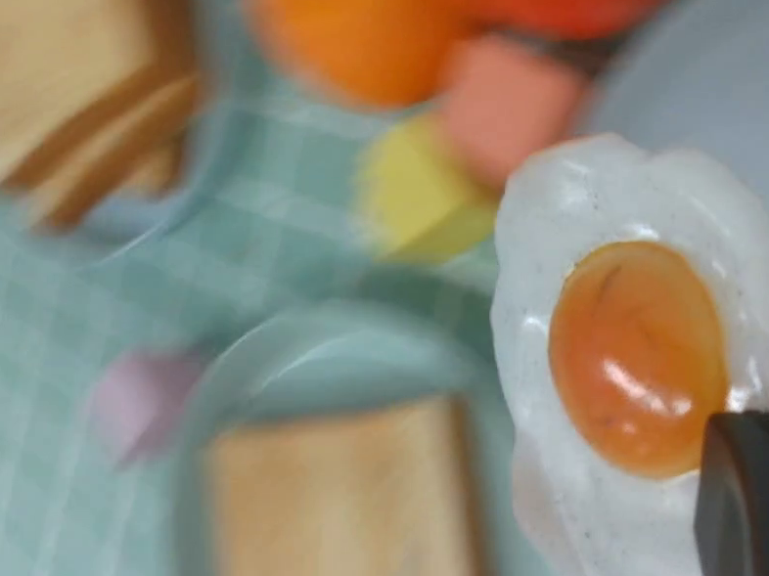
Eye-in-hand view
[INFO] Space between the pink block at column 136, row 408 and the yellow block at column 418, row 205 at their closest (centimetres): 12.7 cm
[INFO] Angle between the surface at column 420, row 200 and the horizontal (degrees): 11 deg
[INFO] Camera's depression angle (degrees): 50 deg
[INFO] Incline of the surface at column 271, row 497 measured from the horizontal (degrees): 2 deg
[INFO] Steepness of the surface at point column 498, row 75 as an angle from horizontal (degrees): 5 deg
